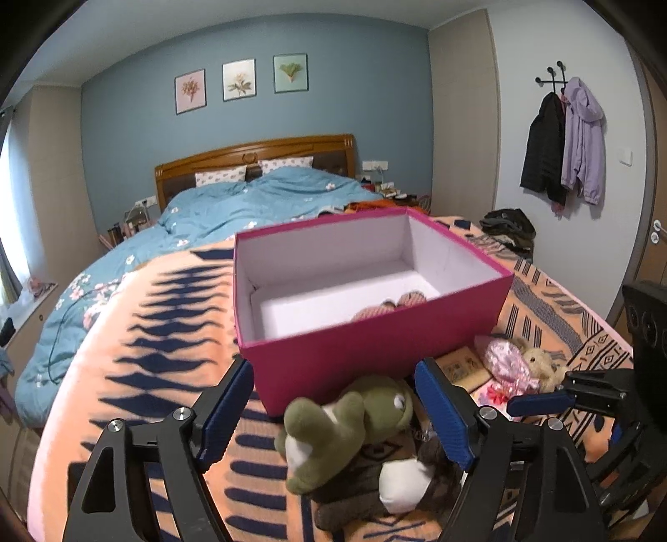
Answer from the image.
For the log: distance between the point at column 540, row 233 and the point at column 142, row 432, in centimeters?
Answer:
Looks like 182.6cm.
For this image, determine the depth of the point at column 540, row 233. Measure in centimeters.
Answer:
120.5cm.
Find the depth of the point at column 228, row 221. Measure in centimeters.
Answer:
It's about 102.7cm away.
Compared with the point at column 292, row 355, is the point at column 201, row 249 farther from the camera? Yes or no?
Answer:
Yes
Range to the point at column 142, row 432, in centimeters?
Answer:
Somewhere near 5.7cm.
